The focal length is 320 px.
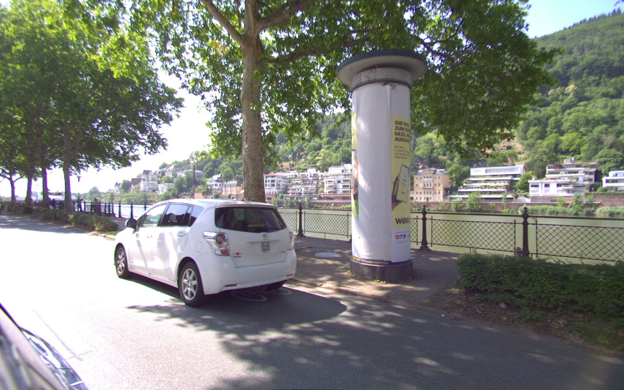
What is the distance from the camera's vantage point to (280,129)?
14.3m

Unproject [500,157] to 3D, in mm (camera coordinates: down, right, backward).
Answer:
(-1171, 6444, -10820)

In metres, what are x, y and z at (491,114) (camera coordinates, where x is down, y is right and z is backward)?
(-2.62, 6.22, -10.95)

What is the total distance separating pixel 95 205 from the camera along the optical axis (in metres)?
33.6

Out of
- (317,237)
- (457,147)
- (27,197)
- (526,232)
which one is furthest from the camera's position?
(27,197)

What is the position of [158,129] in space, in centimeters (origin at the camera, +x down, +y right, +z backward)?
(-622, -1473, -3214)

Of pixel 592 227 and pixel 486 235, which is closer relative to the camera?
pixel 592 227

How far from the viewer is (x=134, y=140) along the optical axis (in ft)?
106

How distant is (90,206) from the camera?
33.3 metres

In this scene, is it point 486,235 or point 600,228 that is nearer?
point 600,228

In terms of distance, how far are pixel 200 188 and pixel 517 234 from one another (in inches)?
293

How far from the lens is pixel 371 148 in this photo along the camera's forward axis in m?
6.35

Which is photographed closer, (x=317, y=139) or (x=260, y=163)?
(x=260, y=163)

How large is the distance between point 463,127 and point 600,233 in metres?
4.85

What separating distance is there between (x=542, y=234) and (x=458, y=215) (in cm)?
188

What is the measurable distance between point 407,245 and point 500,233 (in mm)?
3443

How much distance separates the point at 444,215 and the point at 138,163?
39.6 meters

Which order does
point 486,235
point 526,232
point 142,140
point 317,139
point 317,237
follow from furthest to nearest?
point 142,140
point 317,139
point 486,235
point 526,232
point 317,237

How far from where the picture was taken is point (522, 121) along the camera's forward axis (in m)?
11.3

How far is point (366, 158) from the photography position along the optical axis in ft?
21.0

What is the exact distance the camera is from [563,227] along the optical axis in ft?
24.0

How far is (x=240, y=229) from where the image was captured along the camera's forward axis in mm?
4140

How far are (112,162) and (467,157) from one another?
145 ft
